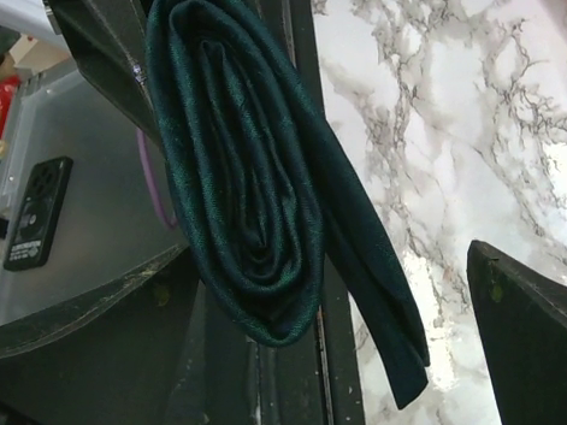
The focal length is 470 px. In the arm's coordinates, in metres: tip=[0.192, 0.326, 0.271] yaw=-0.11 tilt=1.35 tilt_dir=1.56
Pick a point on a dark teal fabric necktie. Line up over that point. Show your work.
Dark teal fabric necktie: pixel (267, 190)
Spot straight below the gripper: (330, 252)
Gap right in the image ≈ -0.003 m
Gap up in the image ≈ 0.008 m
Image right, in the arm's axes = (cos(yaw), sin(yaw)) = (cos(-0.11), sin(-0.11)) = (0.994, -0.110)
Image up, in the arm's axes = (-sin(yaw), cos(yaw)) = (0.110, 0.994)
Move = gap right × image right + gap up × image up = -0.003 × (0.994, -0.110) + 0.008 × (0.110, 0.994) = (-0.002, 0.008) m
Goal = tip + move = (0.192, 0.326) + (-0.002, 0.008) = (0.190, 0.334) m
Length of the move = √((-0.002)² + 0.008²) = 0.008 m
Already lined up (within 0.02 m)? 0.008 < 0.02, so yes
